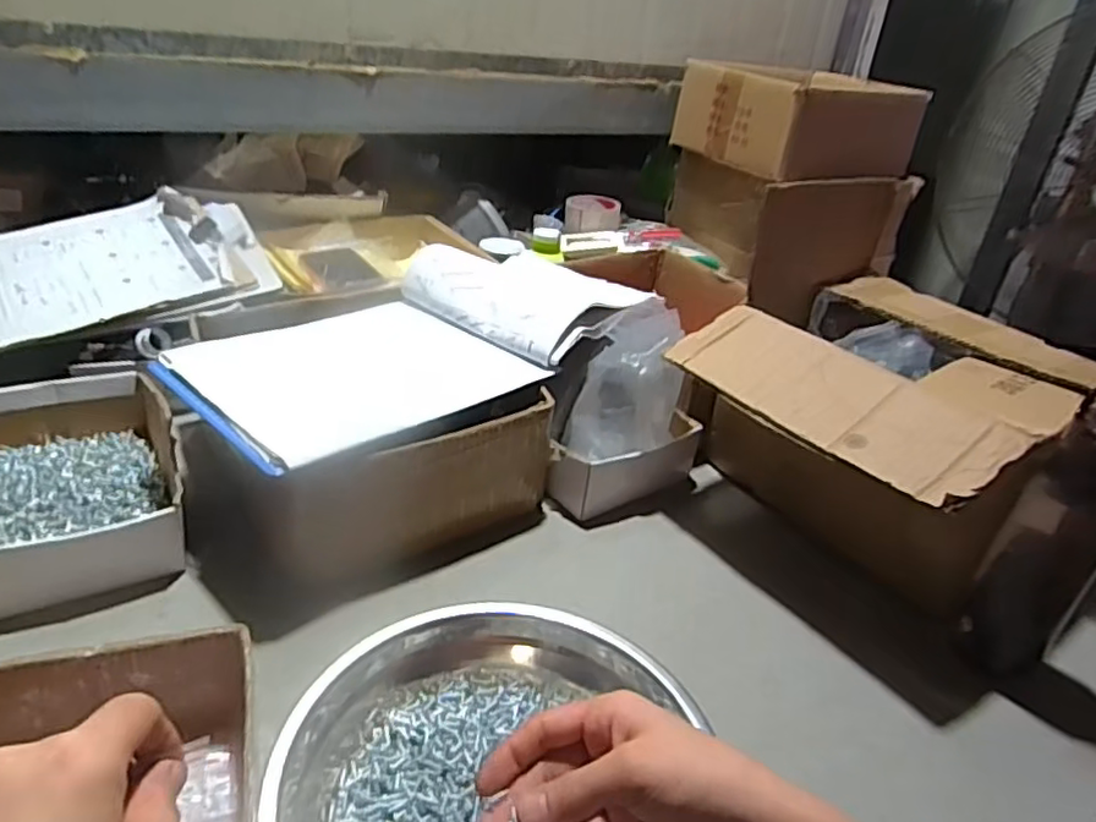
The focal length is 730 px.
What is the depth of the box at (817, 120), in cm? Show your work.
Edges: (674, 115), (917, 138)
Actual size ≈ 38.5 cm
Apparent size = sqrt((917 - 674)^2 + (138 - 115)^2) = 244 px
Depth = focal length * actual size / apparent size = 730 * 38.5 / 244 = 115.2 cm
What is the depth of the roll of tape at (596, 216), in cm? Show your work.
Edges: (564, 213), (621, 213)
Actual size ≈ 9.2 cm
Apparent size = 621 - 564 = 57 px
Depth = focal length * actual size / apparent size = 730 * 9.2 / 57 = 117.8 cm
